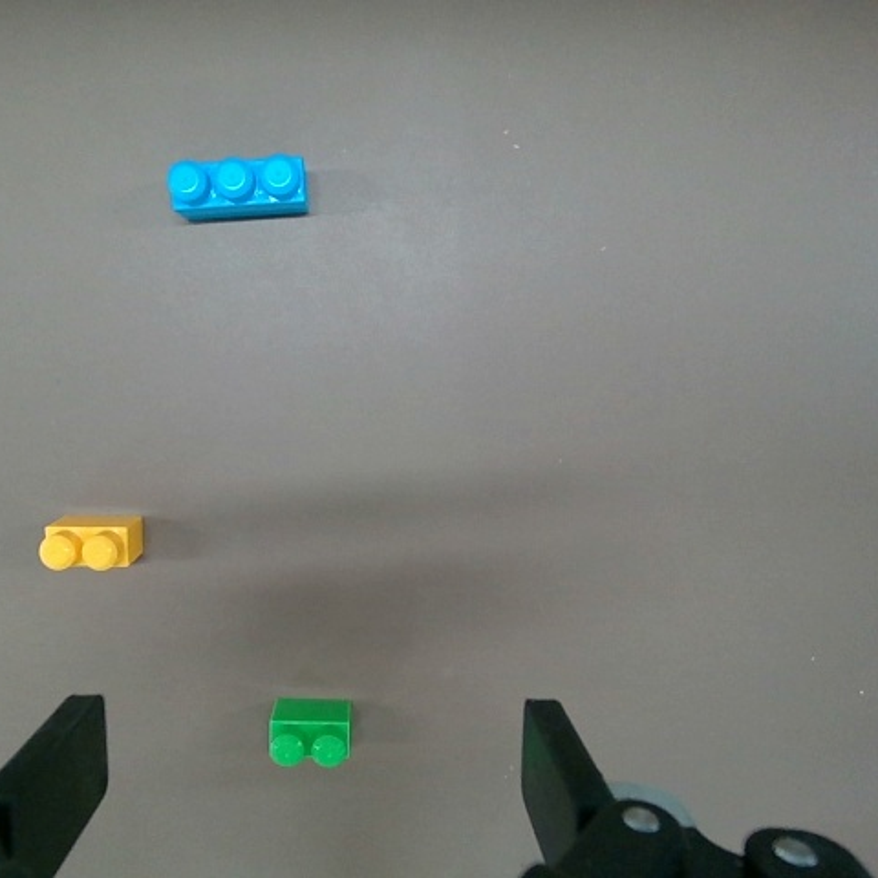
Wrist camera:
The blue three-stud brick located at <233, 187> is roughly 45 mm across.
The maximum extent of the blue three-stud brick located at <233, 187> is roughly 94 mm.
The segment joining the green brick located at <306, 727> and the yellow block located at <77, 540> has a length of 227 mm.
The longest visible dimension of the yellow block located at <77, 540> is 71 mm.
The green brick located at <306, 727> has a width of 63 mm.
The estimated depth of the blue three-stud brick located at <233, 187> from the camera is 488 mm.
